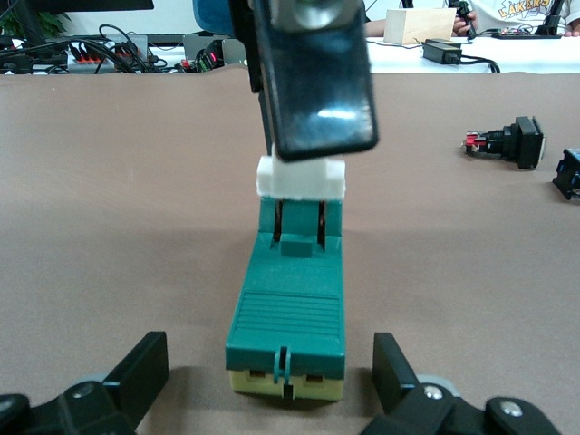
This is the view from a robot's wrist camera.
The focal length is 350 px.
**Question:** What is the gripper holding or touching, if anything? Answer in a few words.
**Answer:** Nothing

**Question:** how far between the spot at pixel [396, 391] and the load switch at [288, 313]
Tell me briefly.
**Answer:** About 4.7 cm.

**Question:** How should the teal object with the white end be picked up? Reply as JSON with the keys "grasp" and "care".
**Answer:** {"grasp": "close the fingers on the two long sides of the teal body", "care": "squeeze gently and avoid pulling on the white end"}

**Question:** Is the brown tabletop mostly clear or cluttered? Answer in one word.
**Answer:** Clear

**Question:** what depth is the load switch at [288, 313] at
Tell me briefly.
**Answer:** The load switch at [288, 313] sits about 13.7 cm away.

